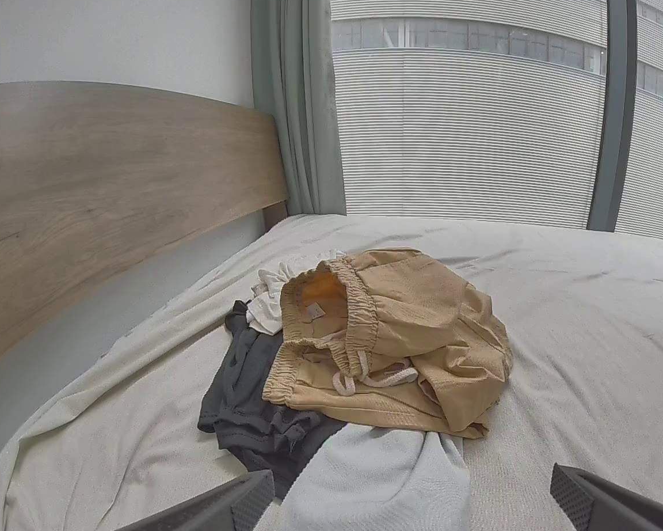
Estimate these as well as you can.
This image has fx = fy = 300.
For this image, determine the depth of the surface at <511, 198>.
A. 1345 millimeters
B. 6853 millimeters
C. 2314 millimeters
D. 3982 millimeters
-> A
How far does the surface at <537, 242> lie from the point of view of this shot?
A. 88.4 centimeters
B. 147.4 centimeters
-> A
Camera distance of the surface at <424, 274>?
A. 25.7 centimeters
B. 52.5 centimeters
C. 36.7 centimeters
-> C
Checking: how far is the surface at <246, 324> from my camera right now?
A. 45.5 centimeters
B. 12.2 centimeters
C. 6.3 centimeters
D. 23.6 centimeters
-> A
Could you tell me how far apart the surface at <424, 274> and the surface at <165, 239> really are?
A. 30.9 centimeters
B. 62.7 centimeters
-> B
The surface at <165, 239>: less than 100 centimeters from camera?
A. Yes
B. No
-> A
